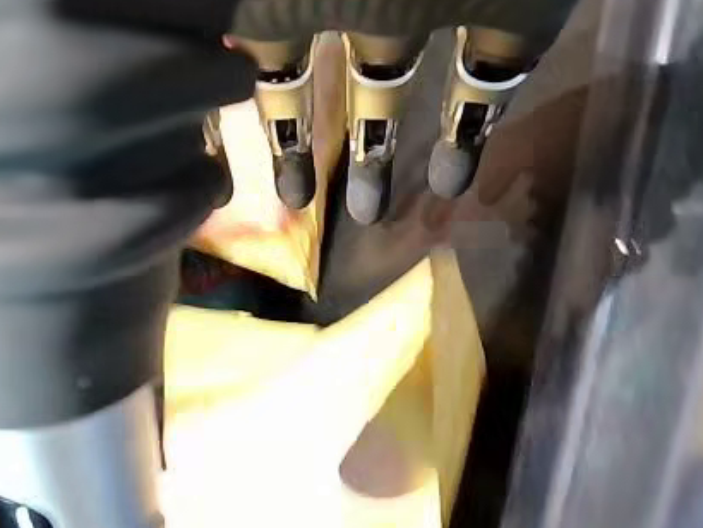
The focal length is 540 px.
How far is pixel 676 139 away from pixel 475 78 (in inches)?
1.98

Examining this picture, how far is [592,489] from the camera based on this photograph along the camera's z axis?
0.15 m

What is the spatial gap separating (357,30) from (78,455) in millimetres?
67

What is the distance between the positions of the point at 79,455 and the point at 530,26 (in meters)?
0.09

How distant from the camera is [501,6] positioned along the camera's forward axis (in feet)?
0.27

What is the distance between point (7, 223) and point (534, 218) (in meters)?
0.14

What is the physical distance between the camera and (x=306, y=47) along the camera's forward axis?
120 mm

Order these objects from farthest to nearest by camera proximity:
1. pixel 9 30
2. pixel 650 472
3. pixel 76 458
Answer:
pixel 650 472 > pixel 76 458 > pixel 9 30

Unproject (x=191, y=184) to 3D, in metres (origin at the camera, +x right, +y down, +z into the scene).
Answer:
(-0.017, -0.008, 0.057)

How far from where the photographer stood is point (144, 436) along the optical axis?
0.07 metres

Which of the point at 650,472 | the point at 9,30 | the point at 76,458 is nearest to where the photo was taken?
the point at 9,30

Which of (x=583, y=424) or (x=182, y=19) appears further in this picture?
(x=583, y=424)

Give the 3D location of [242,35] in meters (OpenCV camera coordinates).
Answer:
(-0.015, -0.031, 0.078)

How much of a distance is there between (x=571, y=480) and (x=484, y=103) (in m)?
0.11

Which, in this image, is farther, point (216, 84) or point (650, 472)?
point (650, 472)

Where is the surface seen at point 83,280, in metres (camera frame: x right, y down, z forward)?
(-0.027, 0.002, 0.052)

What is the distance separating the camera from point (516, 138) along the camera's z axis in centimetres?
16.5

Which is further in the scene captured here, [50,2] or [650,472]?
[650,472]

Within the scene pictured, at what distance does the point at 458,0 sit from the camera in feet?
0.25

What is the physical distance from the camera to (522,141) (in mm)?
164

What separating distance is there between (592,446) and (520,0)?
12.0 cm

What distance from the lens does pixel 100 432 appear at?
6.3cm

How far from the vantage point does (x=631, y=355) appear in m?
0.14
